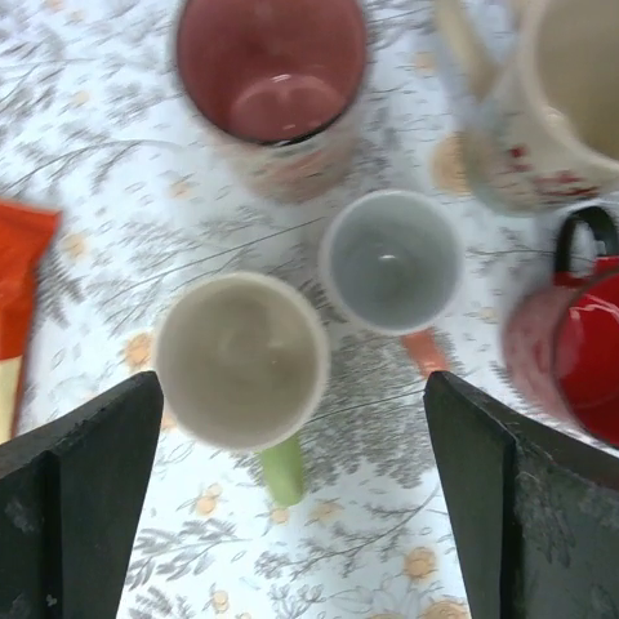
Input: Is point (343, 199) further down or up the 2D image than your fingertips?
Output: up
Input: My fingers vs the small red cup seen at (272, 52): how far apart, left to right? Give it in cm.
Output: 1.2 cm to the left
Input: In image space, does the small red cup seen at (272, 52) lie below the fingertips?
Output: no
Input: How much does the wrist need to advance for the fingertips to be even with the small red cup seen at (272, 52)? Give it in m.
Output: roughly 0.232 m
